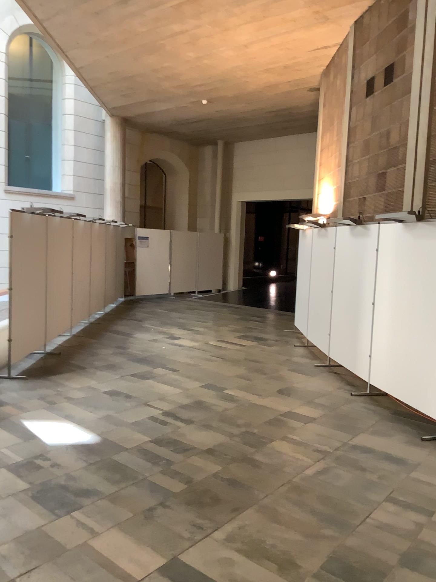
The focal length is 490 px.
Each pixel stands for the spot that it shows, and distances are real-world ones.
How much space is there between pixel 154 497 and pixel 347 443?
179cm

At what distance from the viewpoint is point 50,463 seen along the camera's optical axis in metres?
3.54

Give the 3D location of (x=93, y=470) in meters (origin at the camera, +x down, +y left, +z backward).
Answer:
(1.32, 0.88, -3.47)

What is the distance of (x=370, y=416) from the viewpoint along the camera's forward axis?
4.78 metres

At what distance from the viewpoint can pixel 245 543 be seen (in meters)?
2.73

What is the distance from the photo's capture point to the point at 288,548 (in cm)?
270

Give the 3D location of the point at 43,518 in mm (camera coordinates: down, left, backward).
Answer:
(1377, 1026, -2869)

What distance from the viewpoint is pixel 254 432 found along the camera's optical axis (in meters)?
4.27

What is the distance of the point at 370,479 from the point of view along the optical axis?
138 inches

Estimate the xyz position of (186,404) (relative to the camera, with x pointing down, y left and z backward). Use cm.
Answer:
(120, 31, -485)

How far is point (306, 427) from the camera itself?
4422mm

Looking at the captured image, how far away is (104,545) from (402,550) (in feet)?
5.40

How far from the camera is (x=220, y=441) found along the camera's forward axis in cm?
405

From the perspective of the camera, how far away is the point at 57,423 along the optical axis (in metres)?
4.28
